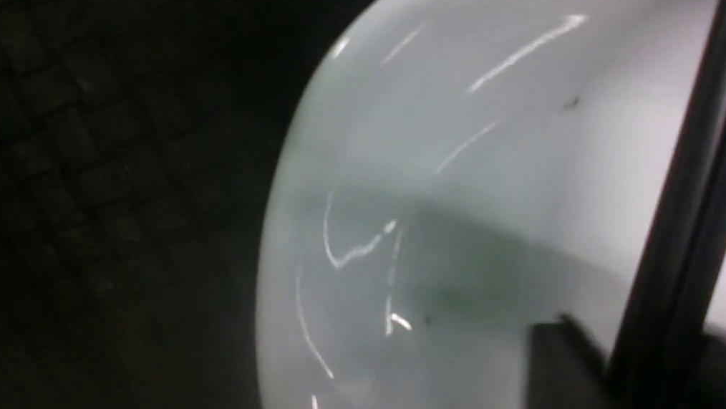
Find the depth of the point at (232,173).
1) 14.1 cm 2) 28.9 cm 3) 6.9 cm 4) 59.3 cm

1

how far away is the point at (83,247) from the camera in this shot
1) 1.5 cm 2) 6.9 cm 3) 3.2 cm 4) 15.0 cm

4

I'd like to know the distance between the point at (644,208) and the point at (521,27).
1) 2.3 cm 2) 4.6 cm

2

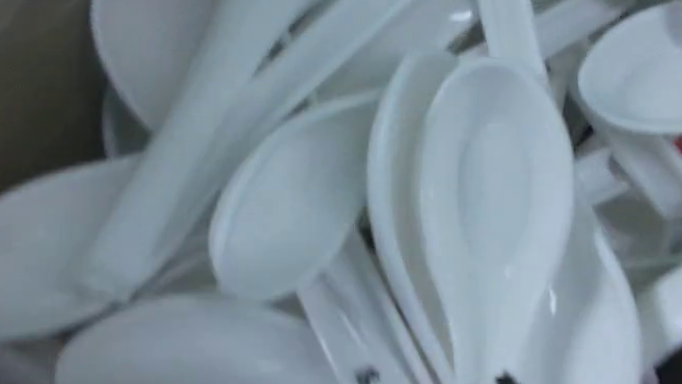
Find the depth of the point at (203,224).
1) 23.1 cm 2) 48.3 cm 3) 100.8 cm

1

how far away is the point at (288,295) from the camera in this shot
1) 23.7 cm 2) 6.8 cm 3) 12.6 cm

1

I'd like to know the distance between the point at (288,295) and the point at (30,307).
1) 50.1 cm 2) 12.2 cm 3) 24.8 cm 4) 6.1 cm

4

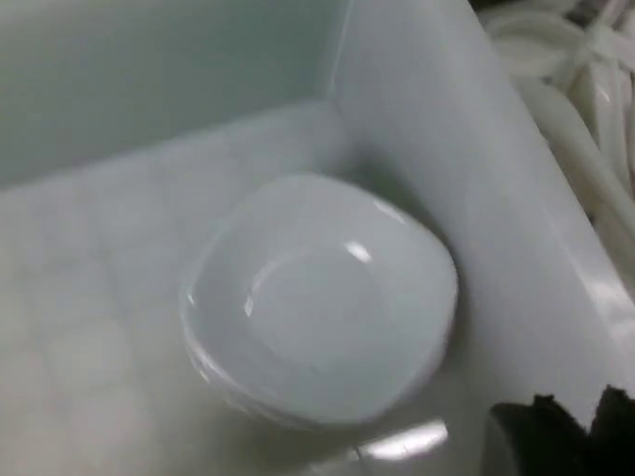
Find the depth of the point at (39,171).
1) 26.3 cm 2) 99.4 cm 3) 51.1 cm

3

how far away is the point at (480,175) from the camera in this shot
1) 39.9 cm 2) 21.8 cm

1

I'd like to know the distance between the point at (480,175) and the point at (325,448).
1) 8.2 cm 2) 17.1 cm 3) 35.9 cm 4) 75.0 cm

2

